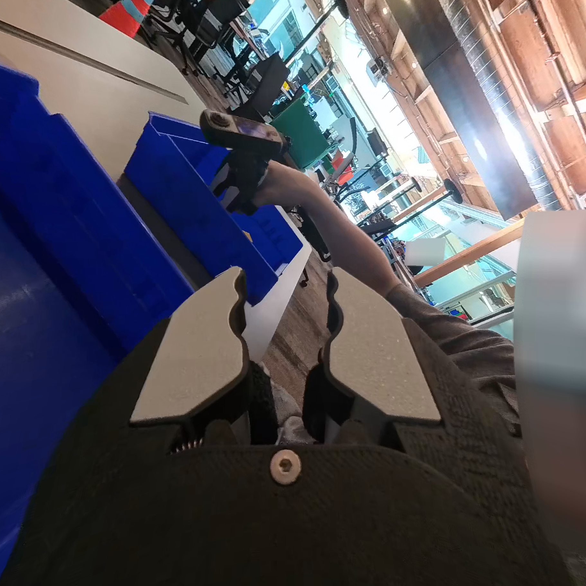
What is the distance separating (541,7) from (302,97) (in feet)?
9.984

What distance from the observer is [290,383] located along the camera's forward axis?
1.662 m

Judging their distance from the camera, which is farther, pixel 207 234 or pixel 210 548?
pixel 207 234

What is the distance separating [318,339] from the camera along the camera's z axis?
2.302m

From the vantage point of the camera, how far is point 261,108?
2.218m

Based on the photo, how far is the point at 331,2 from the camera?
15.862 feet

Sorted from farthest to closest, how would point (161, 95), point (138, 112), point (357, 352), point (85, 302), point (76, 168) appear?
point (161, 95), point (138, 112), point (85, 302), point (76, 168), point (357, 352)

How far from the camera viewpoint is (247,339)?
419mm

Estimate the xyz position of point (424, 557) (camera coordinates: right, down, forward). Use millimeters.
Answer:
(20, 40, 40)

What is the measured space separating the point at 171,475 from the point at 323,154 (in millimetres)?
2201

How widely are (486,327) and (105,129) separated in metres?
4.900

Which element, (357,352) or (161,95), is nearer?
(357,352)

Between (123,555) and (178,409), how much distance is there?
0.087 feet

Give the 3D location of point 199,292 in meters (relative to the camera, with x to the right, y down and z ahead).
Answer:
(-0.038, 0.000, 0.105)

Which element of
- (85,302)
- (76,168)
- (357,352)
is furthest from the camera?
(85,302)

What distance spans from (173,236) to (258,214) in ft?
0.688

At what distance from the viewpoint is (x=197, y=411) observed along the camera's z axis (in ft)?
0.206

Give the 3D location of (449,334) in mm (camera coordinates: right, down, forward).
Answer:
(251, 66, 423)

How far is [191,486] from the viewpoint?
0.047 m

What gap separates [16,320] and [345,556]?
28.0cm

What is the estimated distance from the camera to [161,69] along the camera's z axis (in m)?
0.711

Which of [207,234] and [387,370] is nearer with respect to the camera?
[387,370]

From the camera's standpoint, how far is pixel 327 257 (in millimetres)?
2309
